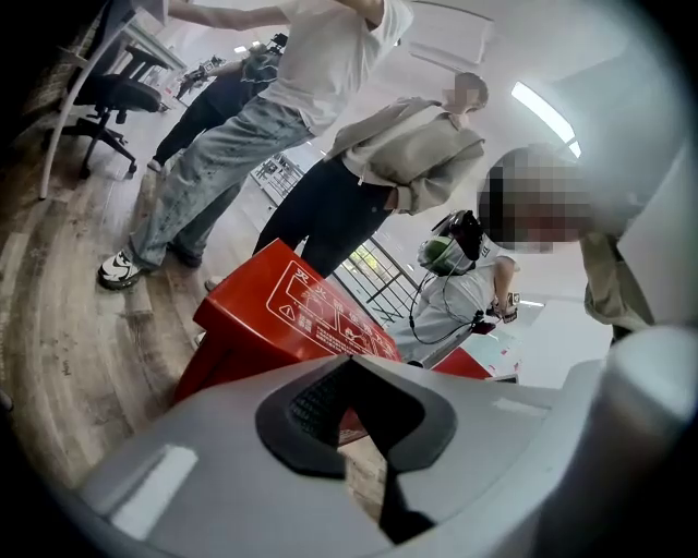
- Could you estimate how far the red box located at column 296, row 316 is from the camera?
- Around 16.3 cm
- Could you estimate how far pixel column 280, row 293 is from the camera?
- Around 16.7 cm
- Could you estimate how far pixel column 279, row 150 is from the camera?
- Around 49.2 cm
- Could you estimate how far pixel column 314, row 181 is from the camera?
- Around 58.8 cm
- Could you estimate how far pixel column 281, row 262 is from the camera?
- Around 21.5 cm
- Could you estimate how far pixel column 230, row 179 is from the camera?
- Around 43.7 cm
